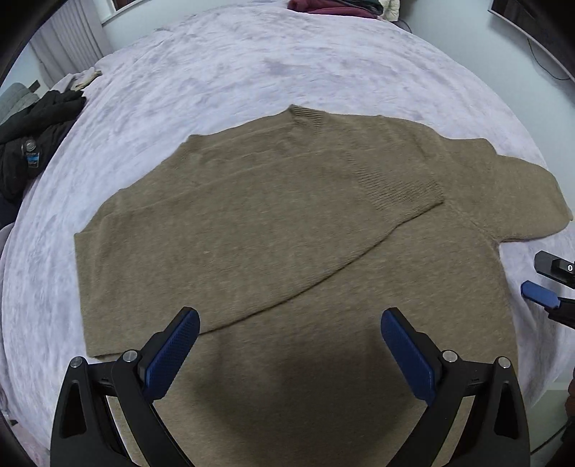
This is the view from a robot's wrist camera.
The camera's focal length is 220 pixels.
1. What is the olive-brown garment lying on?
A pale lilac bedspread
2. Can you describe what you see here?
An olive-brown long-sleeved garment is laid out on a pale lilac bedspread, with one sleeve folded across it and black gripper fingers with blue pads at the bottom of the view.
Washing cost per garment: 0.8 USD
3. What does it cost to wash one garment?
0.8 USD
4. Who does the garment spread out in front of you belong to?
The photo can't tell me who owns it.
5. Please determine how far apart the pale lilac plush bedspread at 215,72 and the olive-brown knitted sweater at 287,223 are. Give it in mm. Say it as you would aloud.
three hundred seventeen millimetres
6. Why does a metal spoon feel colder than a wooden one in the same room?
Metal conducts heat away from the hand faster than wood does.
